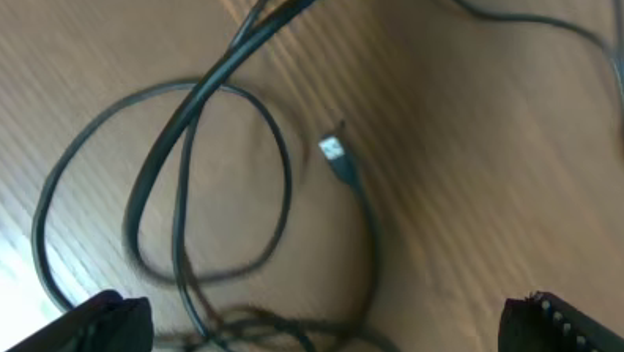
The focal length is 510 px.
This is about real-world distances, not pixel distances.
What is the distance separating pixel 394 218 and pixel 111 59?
0.210 meters

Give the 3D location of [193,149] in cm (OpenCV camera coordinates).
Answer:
(-7.3, -1.7, 31.9)

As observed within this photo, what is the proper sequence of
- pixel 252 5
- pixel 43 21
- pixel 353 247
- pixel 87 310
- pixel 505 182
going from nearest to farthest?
1. pixel 87 310
2. pixel 43 21
3. pixel 252 5
4. pixel 353 247
5. pixel 505 182

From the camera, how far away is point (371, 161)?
13.81 inches

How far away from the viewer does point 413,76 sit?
35.8 centimetres

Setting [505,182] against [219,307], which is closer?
[219,307]

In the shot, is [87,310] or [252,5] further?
[252,5]

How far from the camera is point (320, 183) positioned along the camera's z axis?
342 mm

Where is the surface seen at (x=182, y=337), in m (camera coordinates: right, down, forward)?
(-0.079, 0.097, 0.321)

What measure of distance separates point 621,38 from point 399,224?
0.249 meters

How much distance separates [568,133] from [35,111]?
1.225ft

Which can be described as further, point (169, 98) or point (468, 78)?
point (468, 78)

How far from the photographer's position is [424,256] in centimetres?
36.3

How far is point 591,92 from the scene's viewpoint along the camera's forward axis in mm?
399

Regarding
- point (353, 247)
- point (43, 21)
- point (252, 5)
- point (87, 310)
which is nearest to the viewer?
point (87, 310)

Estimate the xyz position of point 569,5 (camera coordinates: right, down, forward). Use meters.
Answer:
(0.206, -0.136, 0.392)

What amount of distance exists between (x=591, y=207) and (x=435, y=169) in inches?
5.58

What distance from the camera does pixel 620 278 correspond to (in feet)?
1.341

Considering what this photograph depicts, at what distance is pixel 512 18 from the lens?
378mm

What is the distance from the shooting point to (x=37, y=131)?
0.296m

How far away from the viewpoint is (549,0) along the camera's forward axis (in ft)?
1.271

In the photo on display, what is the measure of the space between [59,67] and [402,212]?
0.236 m

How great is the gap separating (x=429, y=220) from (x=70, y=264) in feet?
0.760
